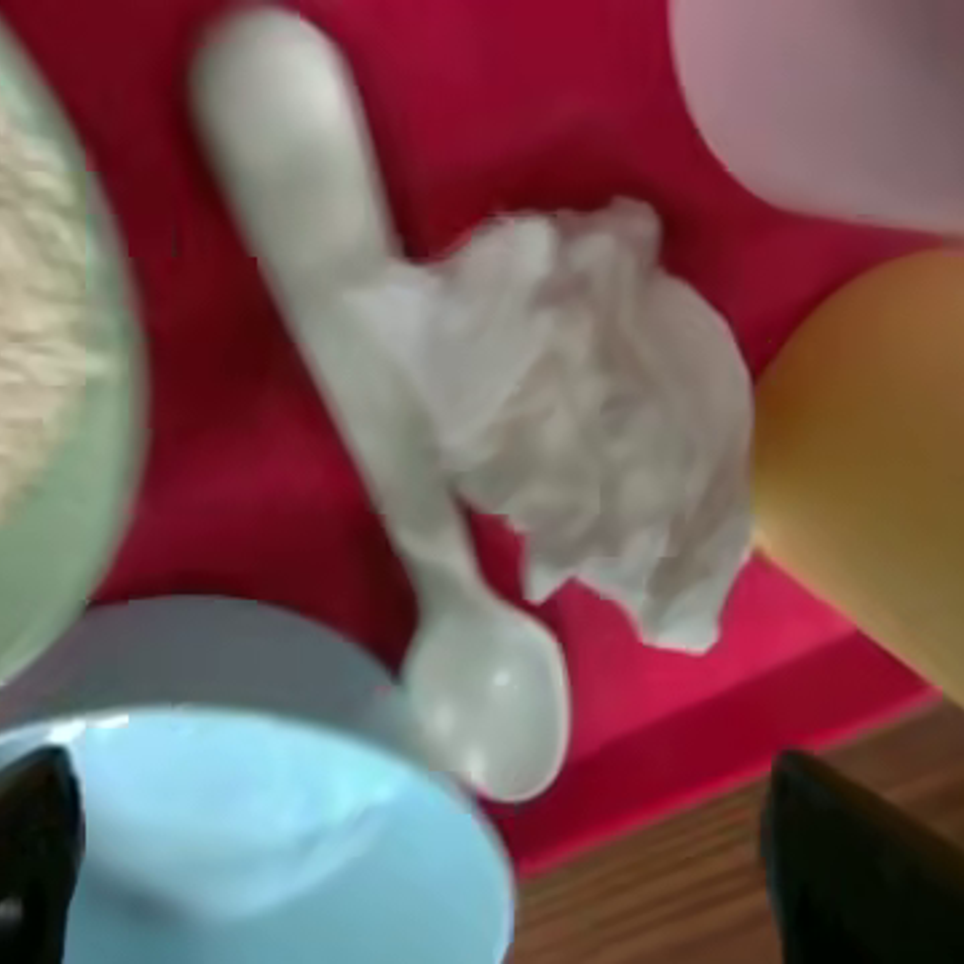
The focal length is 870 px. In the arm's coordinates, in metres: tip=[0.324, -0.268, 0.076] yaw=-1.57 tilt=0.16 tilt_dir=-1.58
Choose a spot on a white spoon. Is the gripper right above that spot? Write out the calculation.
White spoon: at (378, 456)
Where the gripper would land: (364, 500)
Offset right in the image ≈ 0.002 m
Offset up in the image ≈ 0.009 m
Image right, in the arm's axes = (cos(yaw), sin(yaw)) = (cos(-1.57), sin(-1.57)) = (0.001, -1.000)
Image up, in the arm's axes = (-sin(yaw), cos(yaw)) = (1.000, 0.001)
Move = offset right * image right + offset up * image up = 0.002 * (0.001, -1.000) + 0.009 * (1.000, 0.001) = (0.009, -0.002) m
Target = tip + move = (0.324, -0.268) + (0.009, -0.002) = (0.333, -0.270) m
Length of the move = sqrt(0.009^2 + (-0.002)^2) = 0.009 m
Lined up (within 0.02 m)? 0.009 < 0.02, so yes
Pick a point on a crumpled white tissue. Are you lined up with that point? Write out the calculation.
Crumpled white tissue: at (603, 432)
Where the gripper would land: (364, 500)
Offset right in the image ≈ 0.033 m
Offset up in the image ≈ 0.023 m
Image right, in the arm's axes = (cos(yaw), sin(yaw)) = (cos(-1.57), sin(-1.57)) = (0.001, -1.000)
Image up, in the arm's axes = (-sin(yaw), cos(yaw)) = (1.000, 0.001)
Move = offset right * image right + offset up * image up = 0.033 * (0.001, -1.000) + 0.023 * (1.000, 0.001) = (0.023, -0.033) m
Target = tip + move = (0.324, -0.268) + (0.023, -0.033) = (0.347, -0.301) m
Length of the move = sqrt(0.023^2 + (-0.033)^2) = 0.040 m
Lined up (within 0.02 m)? 0.040 >= 0.02, so no
